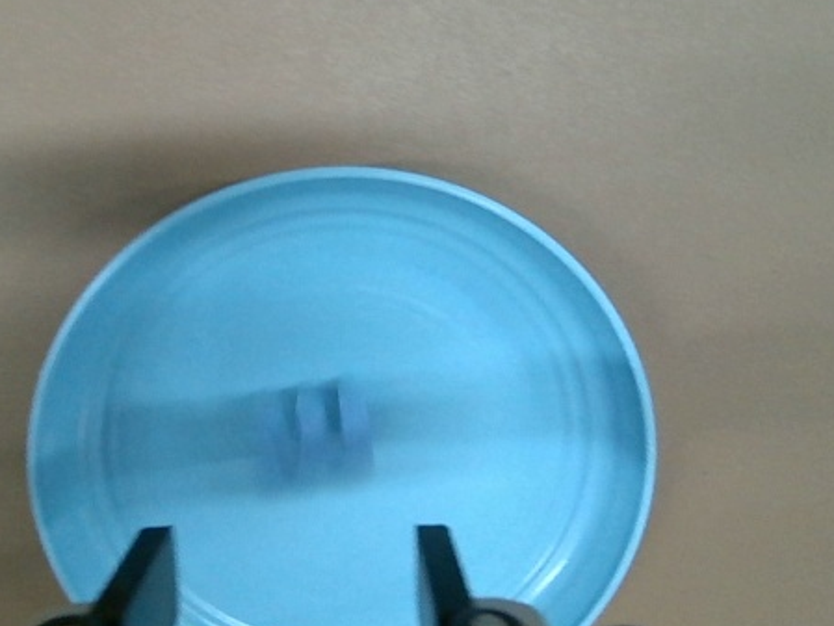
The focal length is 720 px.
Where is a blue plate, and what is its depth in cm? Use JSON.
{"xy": [522, 311], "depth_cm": 23.0}
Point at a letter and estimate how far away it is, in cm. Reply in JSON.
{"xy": [314, 437], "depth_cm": 23.8}
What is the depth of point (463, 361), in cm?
23.7
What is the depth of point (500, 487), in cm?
24.7
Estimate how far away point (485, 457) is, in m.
0.244
